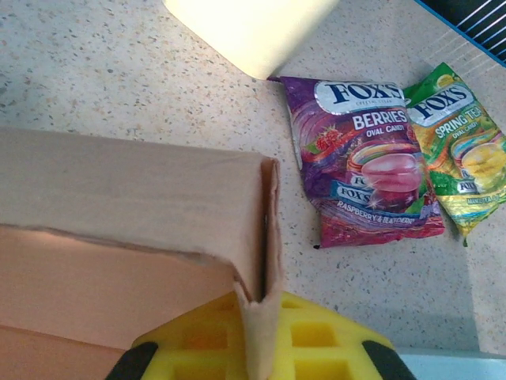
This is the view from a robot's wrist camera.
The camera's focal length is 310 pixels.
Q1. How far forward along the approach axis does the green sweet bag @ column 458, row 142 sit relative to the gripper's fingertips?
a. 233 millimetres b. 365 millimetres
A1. a

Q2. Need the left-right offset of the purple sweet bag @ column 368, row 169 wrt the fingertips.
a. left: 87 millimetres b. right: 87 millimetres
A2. b

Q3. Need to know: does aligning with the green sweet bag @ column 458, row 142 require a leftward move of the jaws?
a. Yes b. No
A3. b

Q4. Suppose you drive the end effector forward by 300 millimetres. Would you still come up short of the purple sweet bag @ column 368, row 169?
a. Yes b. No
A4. b

